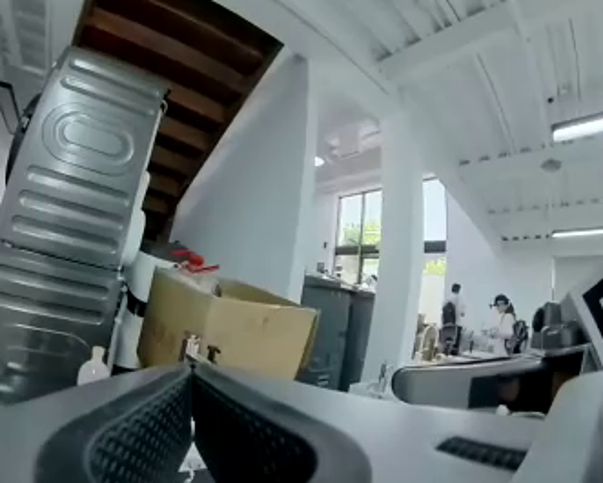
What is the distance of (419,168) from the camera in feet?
7.140

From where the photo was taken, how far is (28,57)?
1.222 m

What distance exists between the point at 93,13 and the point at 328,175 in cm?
337.4

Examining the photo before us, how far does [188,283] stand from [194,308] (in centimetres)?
14.7

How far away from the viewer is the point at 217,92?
5.894ft

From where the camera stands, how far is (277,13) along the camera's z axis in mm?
1321

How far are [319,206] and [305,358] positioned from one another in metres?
3.281

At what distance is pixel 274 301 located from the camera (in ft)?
4.481

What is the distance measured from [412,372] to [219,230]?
6.316 feet

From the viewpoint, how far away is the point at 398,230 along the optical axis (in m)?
2.022

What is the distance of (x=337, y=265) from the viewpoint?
4.435 metres

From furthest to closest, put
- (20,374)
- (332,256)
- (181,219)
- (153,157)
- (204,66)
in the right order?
(332,256)
(181,219)
(153,157)
(204,66)
(20,374)

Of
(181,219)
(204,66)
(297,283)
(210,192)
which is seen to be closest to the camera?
(297,283)

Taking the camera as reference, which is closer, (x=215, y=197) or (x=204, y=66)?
(x=204, y=66)

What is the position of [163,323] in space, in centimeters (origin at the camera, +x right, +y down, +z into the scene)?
(-51.4, 33.2, 95.2)

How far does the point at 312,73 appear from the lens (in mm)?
1686

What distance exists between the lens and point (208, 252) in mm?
2029

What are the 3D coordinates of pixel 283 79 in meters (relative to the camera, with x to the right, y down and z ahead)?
(-0.064, -1.146, 1.828)

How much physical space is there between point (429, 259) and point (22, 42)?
5742mm

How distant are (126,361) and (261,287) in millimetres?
928

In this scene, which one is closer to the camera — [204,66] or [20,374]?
[20,374]

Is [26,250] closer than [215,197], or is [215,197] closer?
[26,250]

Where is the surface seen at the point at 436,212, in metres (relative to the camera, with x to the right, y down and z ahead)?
(2.208, -0.446, 4.670)
